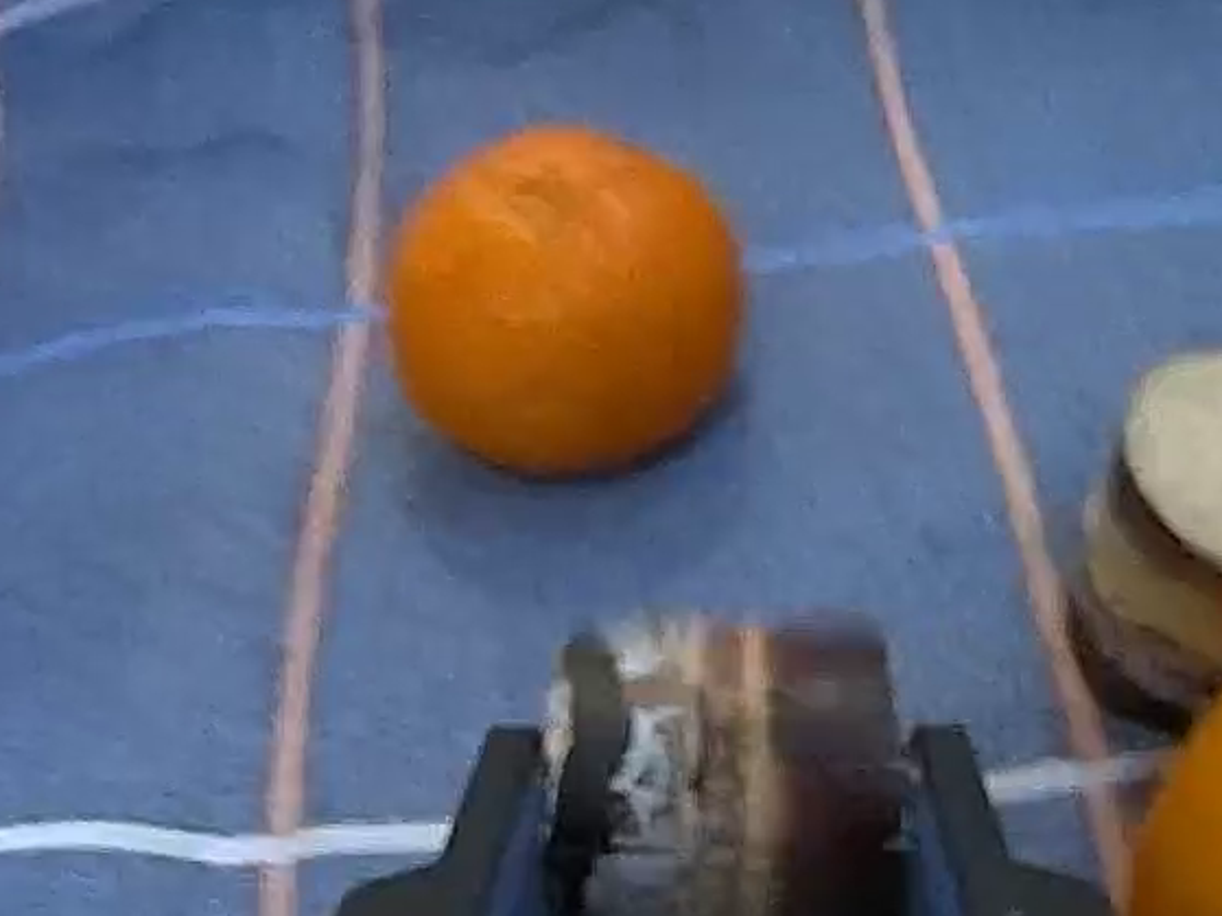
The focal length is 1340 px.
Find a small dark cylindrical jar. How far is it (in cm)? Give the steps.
Pixel: (742, 796)
Edge pixels: (556, 797), (899, 805)
Apparent size = √((899 - 556)² + (805 - 797)²) = 343 px
True size ≈ 2.8 cm
Depth = focal length × true size / apparent size = 1340 × 2.8 / 343 = 10.9 cm
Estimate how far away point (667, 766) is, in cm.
10.6
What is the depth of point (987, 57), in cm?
22.1
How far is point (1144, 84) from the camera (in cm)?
21.7
